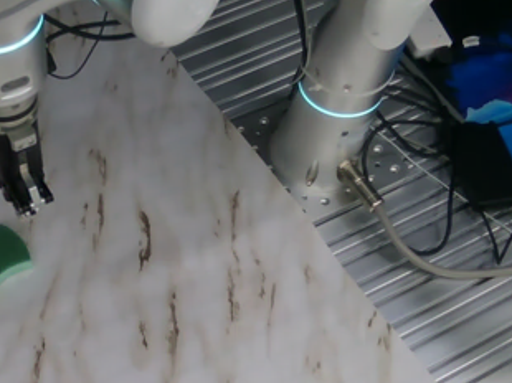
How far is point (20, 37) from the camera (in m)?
0.683
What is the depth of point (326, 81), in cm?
103.9
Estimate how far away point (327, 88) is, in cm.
104.6
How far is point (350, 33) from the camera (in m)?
0.959
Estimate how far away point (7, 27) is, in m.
0.664
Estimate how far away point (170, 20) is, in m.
0.634
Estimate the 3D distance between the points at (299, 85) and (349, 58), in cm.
11.6
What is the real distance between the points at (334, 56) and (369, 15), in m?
0.093
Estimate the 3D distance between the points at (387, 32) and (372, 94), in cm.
12.5
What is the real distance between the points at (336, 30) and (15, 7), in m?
0.489
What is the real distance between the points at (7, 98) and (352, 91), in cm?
52.0
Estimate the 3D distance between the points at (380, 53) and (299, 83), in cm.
14.2
